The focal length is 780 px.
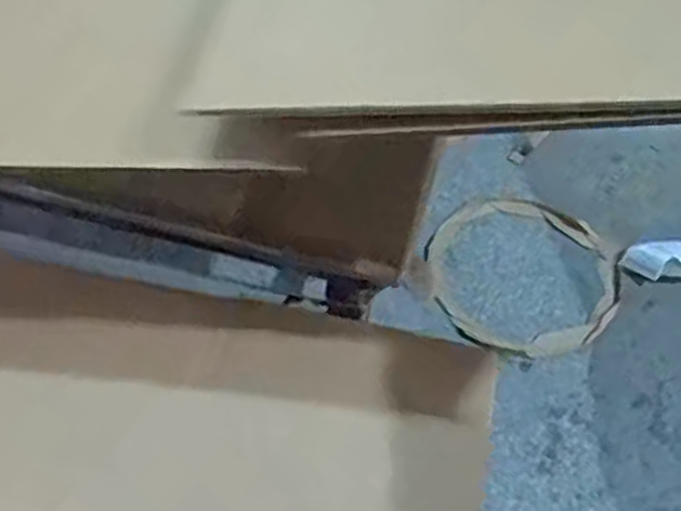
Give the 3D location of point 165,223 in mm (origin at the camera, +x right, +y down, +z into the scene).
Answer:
(-182, -33, 801)

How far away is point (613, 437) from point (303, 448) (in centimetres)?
98.4

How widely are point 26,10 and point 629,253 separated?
122.2cm

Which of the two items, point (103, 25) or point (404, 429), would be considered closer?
point (404, 429)

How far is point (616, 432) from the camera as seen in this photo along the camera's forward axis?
1447 millimetres

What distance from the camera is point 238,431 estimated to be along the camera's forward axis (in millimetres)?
629

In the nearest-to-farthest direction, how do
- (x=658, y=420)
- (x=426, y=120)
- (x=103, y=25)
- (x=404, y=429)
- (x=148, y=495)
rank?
1. (x=426, y=120)
2. (x=148, y=495)
3. (x=404, y=429)
4. (x=103, y=25)
5. (x=658, y=420)

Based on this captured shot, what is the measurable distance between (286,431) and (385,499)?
9.6cm

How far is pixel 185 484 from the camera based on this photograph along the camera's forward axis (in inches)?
23.70

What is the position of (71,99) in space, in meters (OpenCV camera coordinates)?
(-0.465, -0.271, 1.338)

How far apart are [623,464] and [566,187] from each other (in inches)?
25.10

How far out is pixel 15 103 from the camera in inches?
52.06

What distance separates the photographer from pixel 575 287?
1604 mm

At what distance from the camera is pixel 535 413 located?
57.47 inches

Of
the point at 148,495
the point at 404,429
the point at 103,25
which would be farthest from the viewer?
the point at 103,25

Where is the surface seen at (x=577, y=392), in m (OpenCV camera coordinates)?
(0.452, 0.261, 1.490)

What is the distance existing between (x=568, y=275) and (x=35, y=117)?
108.6cm

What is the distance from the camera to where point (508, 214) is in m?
1.685

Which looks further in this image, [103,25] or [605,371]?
[605,371]

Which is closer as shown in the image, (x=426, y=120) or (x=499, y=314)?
(x=426, y=120)

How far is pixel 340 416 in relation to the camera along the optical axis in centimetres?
65.0

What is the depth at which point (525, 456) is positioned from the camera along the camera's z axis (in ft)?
4.604

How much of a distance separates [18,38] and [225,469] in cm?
96.0
